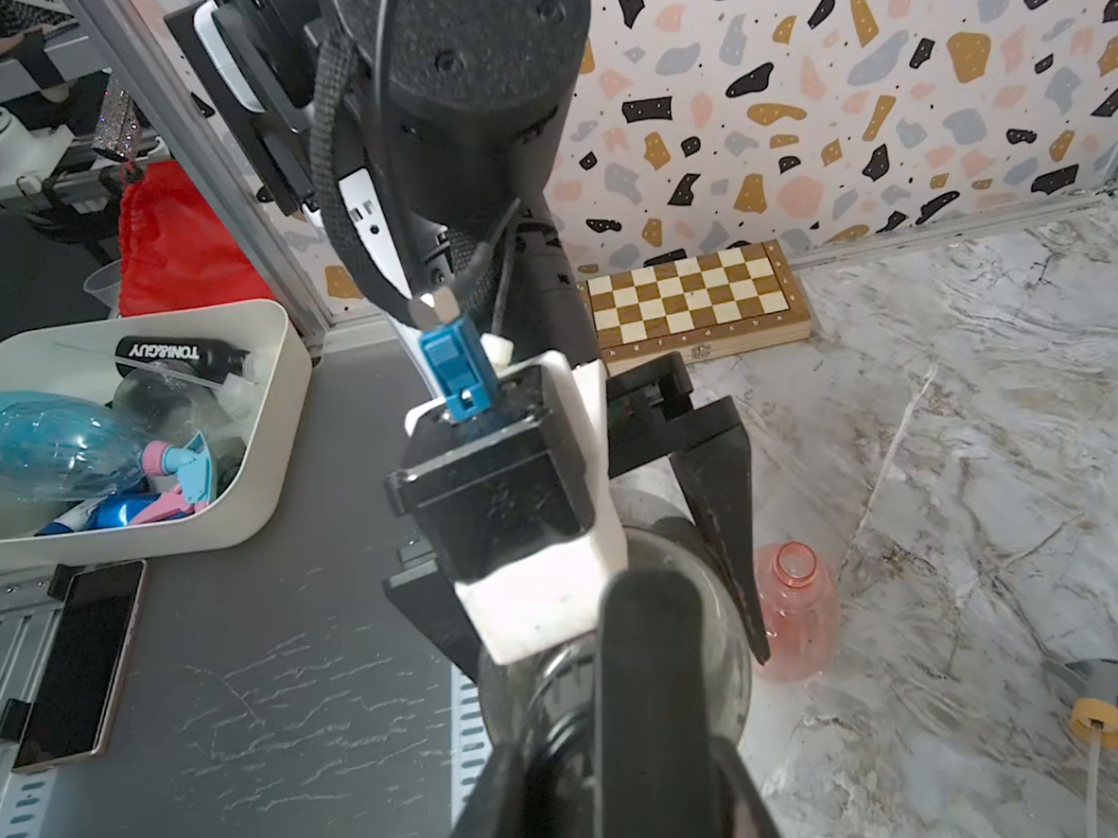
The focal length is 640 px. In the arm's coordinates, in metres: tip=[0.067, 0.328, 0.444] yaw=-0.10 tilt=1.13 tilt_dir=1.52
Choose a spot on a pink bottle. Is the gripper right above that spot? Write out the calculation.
Pink bottle: pixel (793, 611)
Going straight down, the gripper lands at: (617, 774)
Offset right in the image ≈ 0.084 m
Offset up in the image ≈ 0.149 m
Image right, in the arm's axes = (cos(yaw), sin(yaw)) = (cos(-0.10), sin(-0.10)) = (0.995, -0.100)
Image up, in the arm's axes = (-sin(yaw), cos(yaw)) = (0.100, 0.995)
Move = offset right * image right + offset up * image up = 0.084 * (0.995, -0.100) + 0.149 * (0.100, 0.995) = (0.098, 0.140) m
Goal = tip + move = (0.067, 0.328) + (0.098, 0.140) = (0.165, 0.468) m
Distance to move = sqrt(0.098^2 + 0.140^2) = 0.171 m
Lined up (within 0.02 m)? 0.171 >= 0.02, so no
